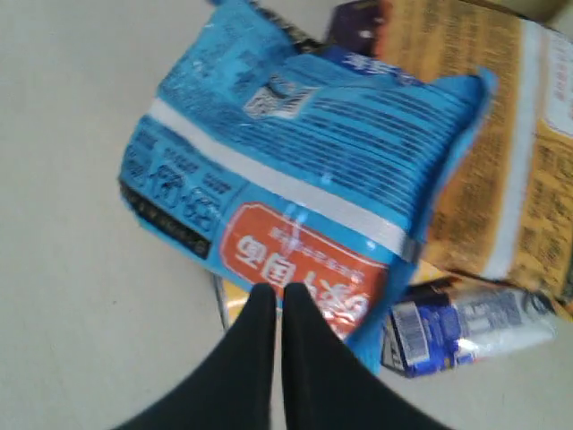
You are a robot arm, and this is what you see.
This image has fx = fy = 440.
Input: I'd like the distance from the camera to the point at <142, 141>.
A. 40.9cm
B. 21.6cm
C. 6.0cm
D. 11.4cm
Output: B.
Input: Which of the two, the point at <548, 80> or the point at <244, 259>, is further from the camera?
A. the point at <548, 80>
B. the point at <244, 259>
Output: A.
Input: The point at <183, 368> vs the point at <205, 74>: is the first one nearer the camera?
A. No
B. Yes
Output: A.
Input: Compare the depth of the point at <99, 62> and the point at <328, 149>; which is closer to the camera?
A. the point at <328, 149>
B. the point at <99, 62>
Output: A.
